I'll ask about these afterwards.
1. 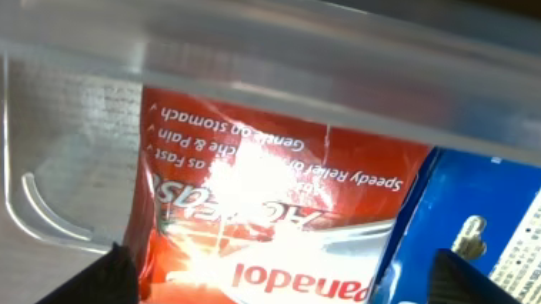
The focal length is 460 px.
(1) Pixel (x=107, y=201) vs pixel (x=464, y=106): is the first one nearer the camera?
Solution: No
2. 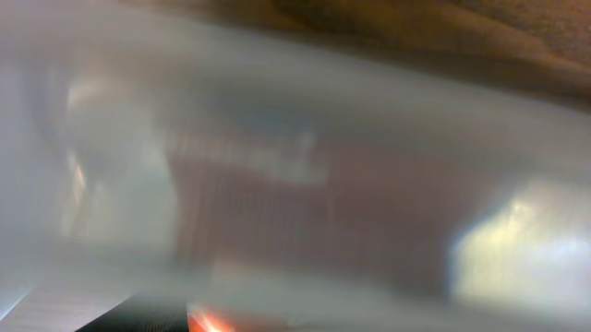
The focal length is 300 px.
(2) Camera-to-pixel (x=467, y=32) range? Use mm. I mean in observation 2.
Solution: 97 mm
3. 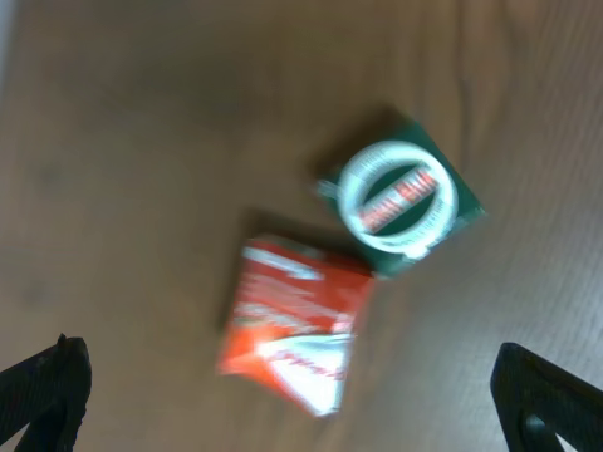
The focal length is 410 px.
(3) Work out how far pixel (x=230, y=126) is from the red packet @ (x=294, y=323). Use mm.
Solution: 127 mm
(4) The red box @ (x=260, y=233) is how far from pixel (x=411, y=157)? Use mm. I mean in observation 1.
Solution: 39 mm
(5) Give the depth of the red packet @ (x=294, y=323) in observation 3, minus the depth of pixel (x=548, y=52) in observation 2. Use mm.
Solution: 123 mm
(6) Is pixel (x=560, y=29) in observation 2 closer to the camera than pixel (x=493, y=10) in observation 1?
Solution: Yes
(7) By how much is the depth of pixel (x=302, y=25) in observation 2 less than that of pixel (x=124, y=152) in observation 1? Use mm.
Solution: 54 mm
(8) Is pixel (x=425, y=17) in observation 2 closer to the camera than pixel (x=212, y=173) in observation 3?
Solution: Yes
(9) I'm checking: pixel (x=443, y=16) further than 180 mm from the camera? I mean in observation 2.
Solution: No
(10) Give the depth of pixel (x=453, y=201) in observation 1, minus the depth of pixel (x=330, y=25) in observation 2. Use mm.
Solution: 28 mm
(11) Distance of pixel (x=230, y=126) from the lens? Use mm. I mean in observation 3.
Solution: 255 mm
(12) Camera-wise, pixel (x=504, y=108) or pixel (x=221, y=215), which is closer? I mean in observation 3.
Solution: Pixel (x=504, y=108)
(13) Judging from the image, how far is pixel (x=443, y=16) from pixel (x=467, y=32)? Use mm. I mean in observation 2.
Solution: 10 mm
